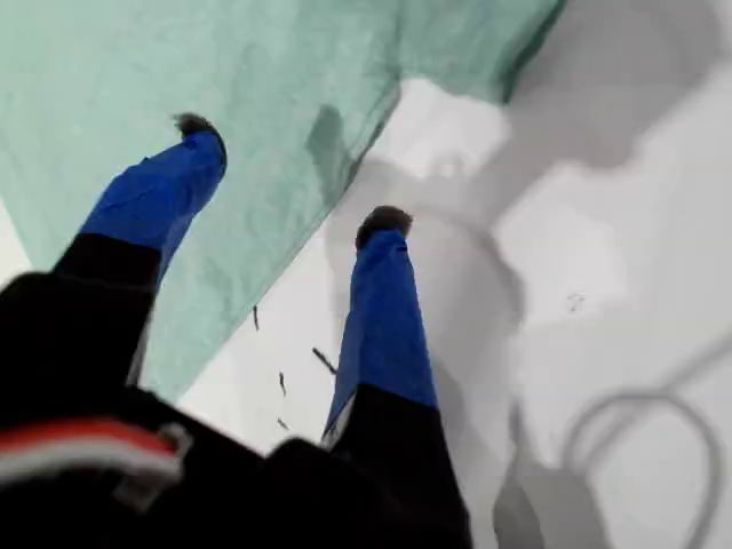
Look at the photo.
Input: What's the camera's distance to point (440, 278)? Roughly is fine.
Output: 9in
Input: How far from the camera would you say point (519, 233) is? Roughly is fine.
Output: 8in
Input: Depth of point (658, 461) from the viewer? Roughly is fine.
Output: 8in
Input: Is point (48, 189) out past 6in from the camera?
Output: yes
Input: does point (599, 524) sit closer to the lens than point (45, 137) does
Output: yes
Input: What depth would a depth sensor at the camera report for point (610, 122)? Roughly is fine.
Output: 8in
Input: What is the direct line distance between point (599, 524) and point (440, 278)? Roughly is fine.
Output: 4in
